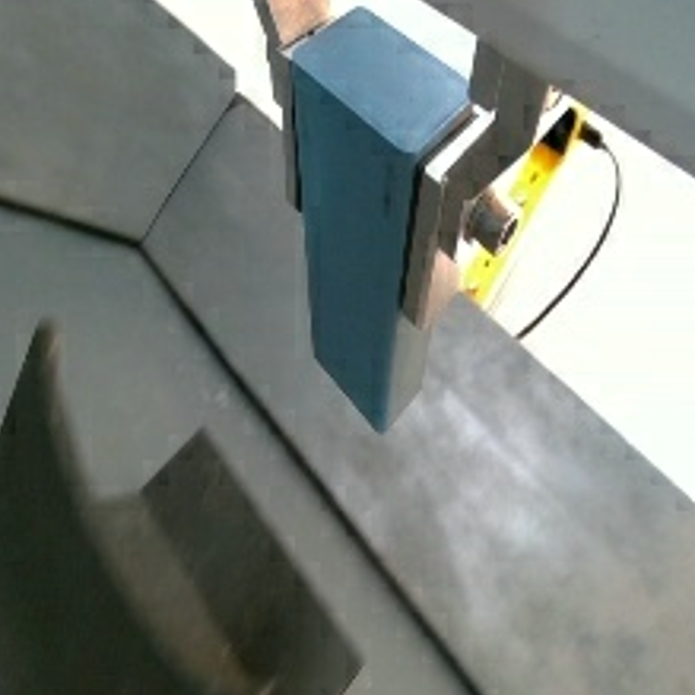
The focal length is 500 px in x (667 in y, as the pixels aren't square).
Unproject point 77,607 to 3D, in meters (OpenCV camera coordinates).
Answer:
(-0.081, 0.059, 0.147)

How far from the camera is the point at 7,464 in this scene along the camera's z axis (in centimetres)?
17.0

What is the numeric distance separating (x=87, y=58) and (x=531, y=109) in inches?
18.47

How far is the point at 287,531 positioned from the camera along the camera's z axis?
1.037 feet

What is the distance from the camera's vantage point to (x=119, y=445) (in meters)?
0.273

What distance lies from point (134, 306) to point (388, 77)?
0.341 metres

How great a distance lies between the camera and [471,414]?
0.403 meters

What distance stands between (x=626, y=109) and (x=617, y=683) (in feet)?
1.093

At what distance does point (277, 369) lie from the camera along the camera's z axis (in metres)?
0.416

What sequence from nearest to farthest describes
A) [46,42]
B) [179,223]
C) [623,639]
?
[623,639], [46,42], [179,223]

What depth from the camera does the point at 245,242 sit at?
19.23 inches

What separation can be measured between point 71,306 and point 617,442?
0.419 meters

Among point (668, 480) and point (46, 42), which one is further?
point (46, 42)

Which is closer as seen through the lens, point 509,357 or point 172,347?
point 172,347

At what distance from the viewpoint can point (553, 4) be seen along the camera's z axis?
68 mm

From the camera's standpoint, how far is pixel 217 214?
1.663 feet

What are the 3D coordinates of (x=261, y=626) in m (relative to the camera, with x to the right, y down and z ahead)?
(-0.038, 0.092, 0.219)

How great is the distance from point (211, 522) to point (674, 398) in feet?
1.267

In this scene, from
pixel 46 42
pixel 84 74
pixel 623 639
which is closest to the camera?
pixel 623 639

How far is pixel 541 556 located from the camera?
349 mm

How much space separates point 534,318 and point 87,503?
478 mm

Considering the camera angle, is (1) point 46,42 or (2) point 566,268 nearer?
(1) point 46,42

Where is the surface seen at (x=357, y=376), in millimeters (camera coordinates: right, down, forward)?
(3, 7, 173)
